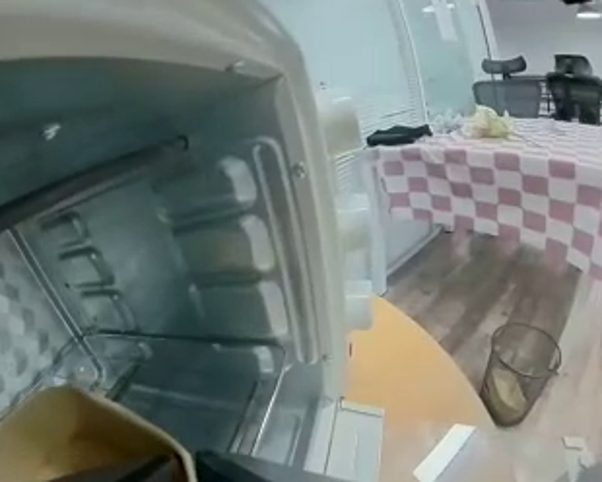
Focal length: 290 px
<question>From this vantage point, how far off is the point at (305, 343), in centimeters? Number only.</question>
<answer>18.6</answer>
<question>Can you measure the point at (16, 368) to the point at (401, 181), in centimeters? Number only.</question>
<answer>145.8</answer>
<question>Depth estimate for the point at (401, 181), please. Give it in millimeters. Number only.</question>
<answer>1390</answer>
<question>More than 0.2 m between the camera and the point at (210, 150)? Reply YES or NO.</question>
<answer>NO</answer>
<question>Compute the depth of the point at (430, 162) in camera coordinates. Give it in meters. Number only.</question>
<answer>1.231</answer>
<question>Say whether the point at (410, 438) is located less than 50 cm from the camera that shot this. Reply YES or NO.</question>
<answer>YES</answer>
